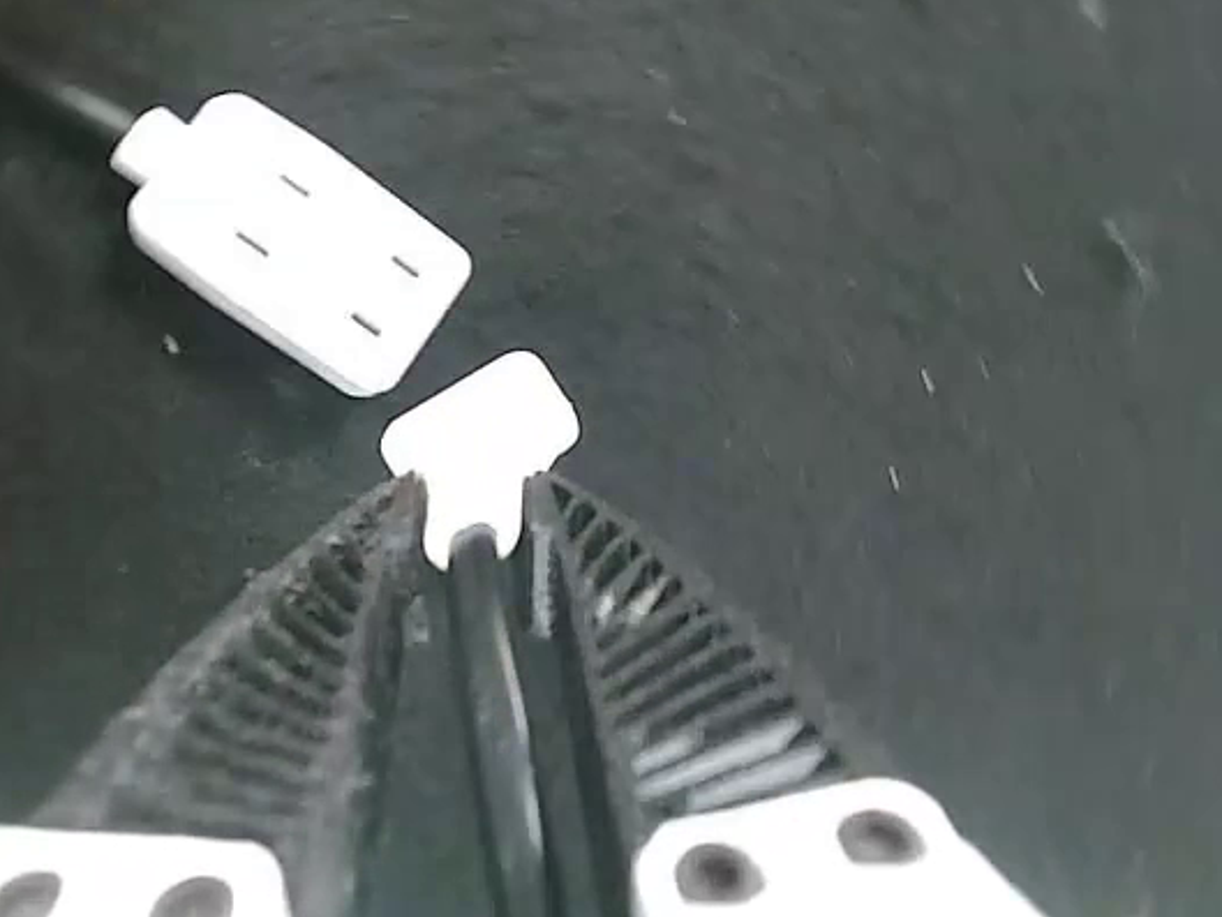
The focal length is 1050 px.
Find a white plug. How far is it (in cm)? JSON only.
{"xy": [250, 209], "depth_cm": 16.6}
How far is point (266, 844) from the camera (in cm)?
7.8
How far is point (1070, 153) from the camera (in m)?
0.254
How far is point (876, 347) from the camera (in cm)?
23.2
